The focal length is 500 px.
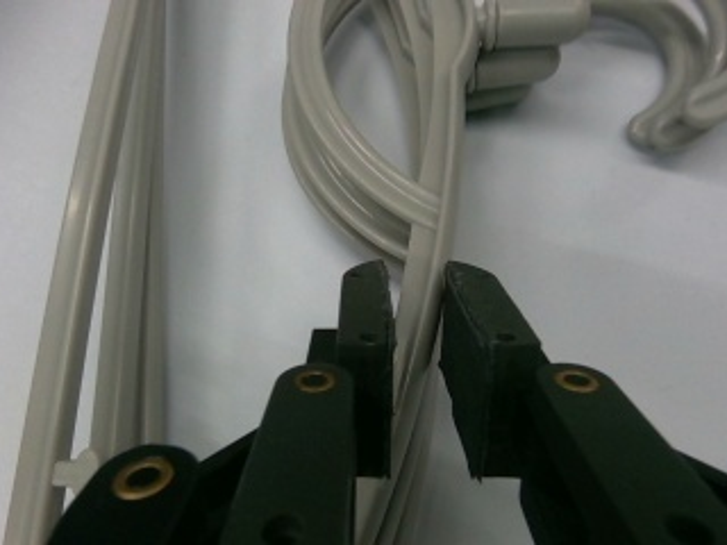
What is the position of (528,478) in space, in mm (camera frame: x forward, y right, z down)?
(73, 24, 31)

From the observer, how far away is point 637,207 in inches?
5.58

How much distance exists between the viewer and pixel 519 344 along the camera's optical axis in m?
0.072

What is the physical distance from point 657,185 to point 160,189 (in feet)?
0.523

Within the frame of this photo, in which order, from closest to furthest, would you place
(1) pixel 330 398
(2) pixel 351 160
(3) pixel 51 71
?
(1) pixel 330 398 < (2) pixel 351 160 < (3) pixel 51 71

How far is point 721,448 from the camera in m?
0.118

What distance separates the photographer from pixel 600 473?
0.051 metres

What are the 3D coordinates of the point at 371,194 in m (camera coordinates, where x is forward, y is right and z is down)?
(0.114, 0.002, -0.018)

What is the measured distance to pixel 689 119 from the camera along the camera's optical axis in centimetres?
14.0

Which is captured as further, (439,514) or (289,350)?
(289,350)

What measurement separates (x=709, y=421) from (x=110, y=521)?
132mm

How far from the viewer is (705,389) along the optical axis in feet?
0.403

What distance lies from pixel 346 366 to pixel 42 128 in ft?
0.618

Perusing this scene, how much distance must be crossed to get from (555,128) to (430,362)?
0.317 feet

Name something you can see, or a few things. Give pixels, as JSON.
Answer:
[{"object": "hanger", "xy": [425, 216]}]

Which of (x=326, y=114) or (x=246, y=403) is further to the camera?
(x=246, y=403)

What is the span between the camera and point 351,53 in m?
0.178

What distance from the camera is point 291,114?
0.487ft
